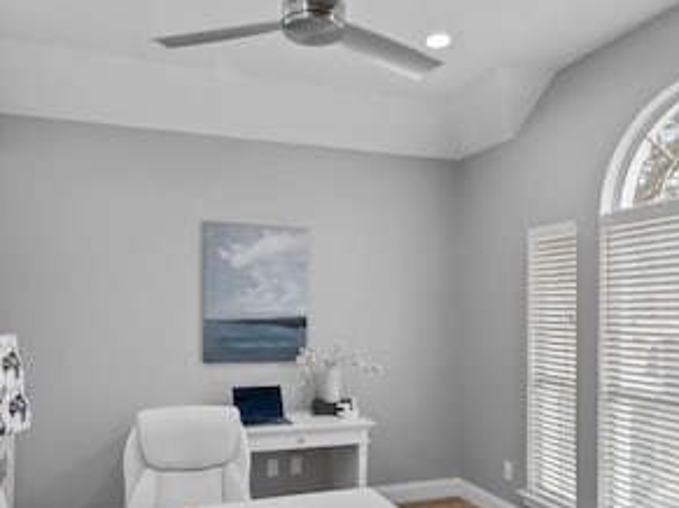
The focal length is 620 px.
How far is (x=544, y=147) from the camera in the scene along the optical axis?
3.63 metres

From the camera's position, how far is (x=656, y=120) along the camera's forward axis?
2984 mm

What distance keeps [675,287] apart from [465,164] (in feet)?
6.45

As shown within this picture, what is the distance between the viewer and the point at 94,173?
3.69m

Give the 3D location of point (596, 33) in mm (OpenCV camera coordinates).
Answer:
(1263, -1065, 3104)

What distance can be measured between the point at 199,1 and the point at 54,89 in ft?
3.85

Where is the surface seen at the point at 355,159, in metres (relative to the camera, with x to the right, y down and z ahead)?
(0.12, -0.62, 4.25)

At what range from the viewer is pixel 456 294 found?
4.47 metres

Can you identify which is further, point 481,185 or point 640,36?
point 481,185

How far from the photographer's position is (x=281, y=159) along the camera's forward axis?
160 inches

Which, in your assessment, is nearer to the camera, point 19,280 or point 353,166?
point 19,280

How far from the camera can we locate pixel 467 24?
3045 millimetres

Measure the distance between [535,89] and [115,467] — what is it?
3.29 m

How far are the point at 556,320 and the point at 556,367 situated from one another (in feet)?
0.89

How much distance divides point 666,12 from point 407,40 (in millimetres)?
1181

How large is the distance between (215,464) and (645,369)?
2.05m

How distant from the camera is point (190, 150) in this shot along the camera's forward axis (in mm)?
3883

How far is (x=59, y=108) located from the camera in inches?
141

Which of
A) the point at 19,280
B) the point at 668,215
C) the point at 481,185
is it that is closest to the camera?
the point at 668,215

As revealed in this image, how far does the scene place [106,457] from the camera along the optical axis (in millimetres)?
3551

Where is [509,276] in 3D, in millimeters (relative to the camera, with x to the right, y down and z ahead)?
(1088, 155, 3903)

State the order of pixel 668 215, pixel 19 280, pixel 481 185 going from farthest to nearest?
pixel 481 185 → pixel 19 280 → pixel 668 215
